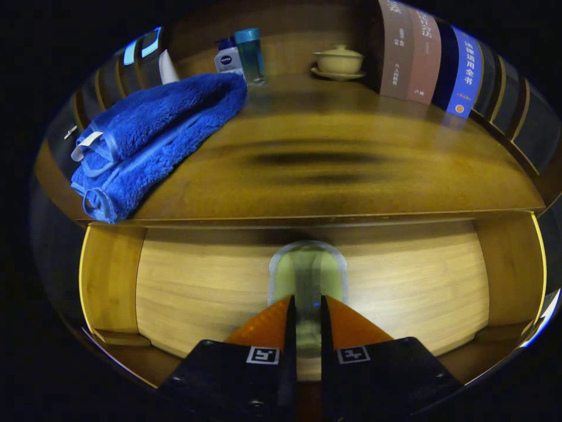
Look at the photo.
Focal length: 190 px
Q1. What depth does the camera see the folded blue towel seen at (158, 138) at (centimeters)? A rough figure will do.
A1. 11

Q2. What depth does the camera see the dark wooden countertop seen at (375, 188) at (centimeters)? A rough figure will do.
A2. 9

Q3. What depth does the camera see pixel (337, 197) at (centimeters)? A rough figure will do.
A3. 9

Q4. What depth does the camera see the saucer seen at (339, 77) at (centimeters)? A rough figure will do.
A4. 20

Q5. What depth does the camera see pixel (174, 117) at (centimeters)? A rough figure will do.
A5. 11

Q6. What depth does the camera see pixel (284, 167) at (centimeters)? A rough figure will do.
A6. 11

